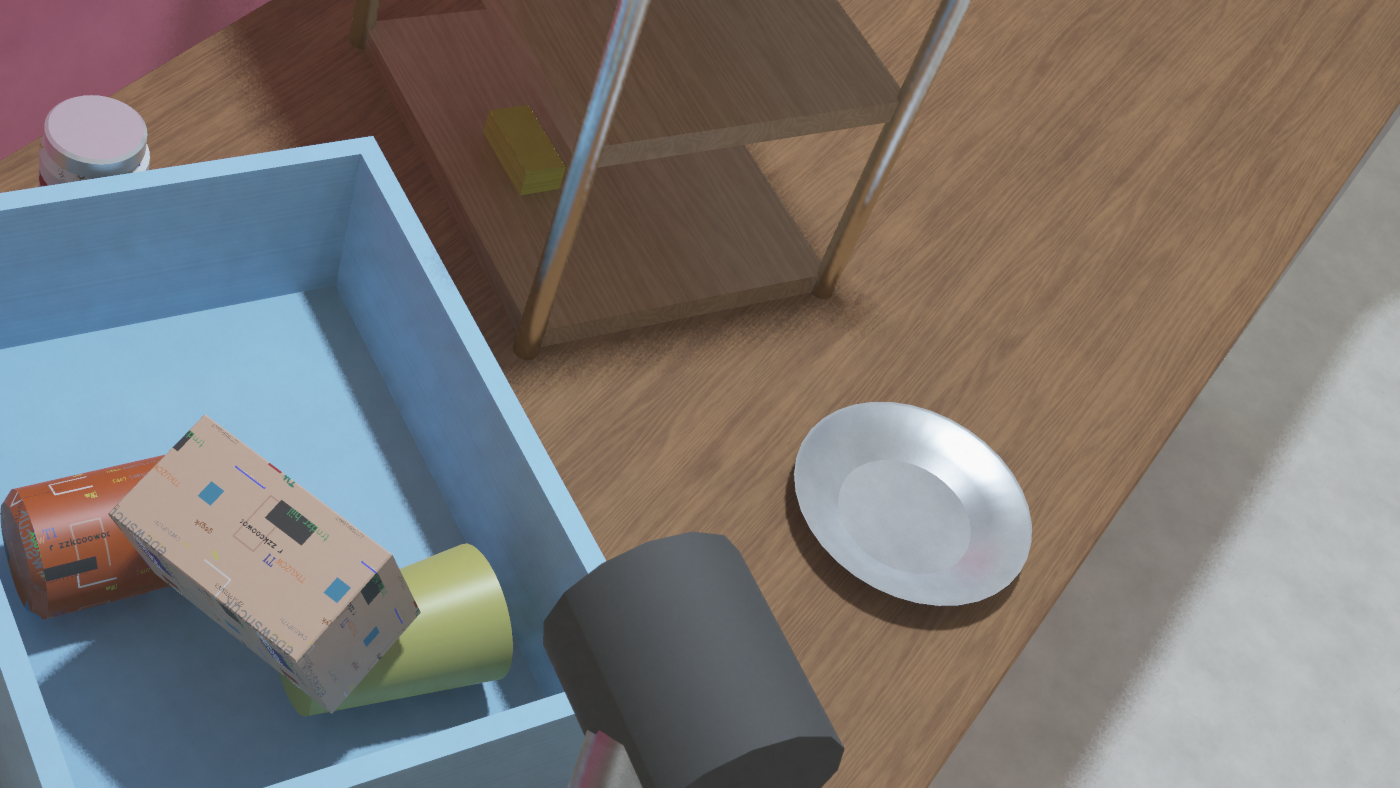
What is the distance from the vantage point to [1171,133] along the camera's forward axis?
160.1 cm

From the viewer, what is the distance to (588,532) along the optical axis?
1028 millimetres

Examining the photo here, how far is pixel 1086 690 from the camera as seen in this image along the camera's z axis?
2.084 metres

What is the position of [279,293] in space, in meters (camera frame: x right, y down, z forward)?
(-0.264, -0.063, 1.227)

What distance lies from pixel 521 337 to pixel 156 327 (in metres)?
0.224

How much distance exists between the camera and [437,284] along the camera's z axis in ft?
3.647

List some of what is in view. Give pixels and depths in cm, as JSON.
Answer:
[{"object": "block", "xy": [524, 149], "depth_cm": 132.0}]

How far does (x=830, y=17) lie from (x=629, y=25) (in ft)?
0.844

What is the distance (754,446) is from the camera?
4.134ft

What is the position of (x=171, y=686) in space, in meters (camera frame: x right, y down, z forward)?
(-0.281, 0.155, 1.037)

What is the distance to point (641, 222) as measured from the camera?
52.71 inches

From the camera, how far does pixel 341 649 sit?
3.103 feet

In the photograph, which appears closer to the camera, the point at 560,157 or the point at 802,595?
the point at 802,595

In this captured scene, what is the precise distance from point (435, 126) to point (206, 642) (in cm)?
43.6

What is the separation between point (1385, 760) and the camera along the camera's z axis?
213.4 cm

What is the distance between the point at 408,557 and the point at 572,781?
1.663 feet

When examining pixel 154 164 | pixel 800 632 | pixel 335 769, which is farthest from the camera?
pixel 154 164

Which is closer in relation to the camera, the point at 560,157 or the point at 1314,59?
the point at 560,157
